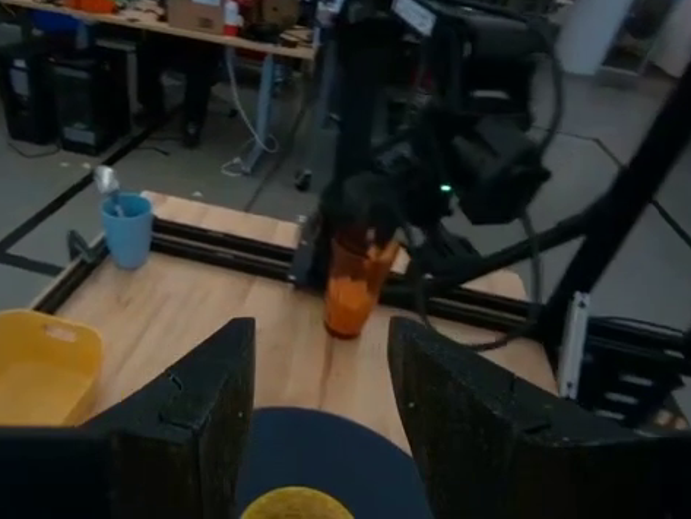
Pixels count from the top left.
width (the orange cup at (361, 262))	7.6 cm
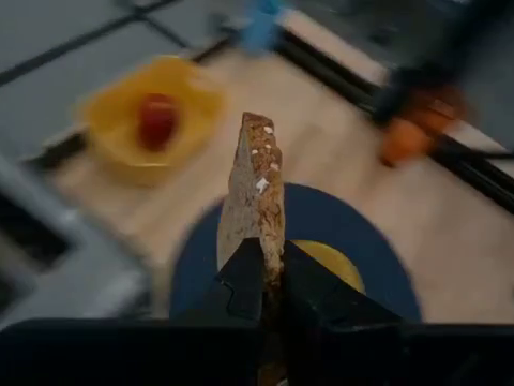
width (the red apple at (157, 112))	5.3 cm
